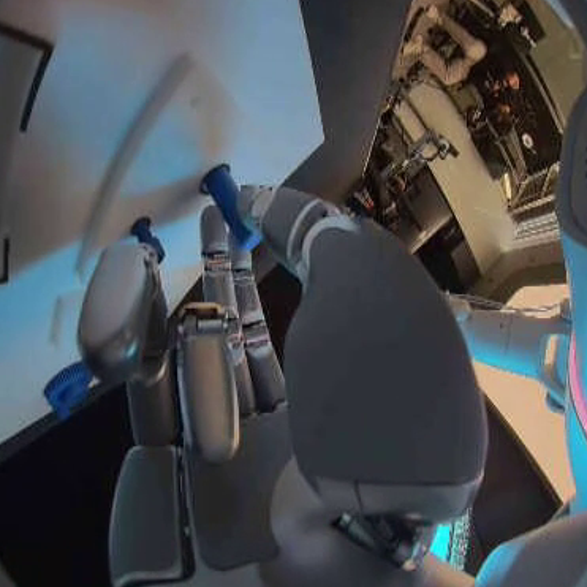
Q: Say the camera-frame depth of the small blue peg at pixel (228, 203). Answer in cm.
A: 11 cm
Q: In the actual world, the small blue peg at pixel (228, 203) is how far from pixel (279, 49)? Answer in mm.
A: 72 mm
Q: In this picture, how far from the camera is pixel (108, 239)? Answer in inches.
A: 3 in
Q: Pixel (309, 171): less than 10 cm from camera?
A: no
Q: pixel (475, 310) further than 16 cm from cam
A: yes
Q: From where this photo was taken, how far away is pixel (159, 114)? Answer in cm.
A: 6 cm
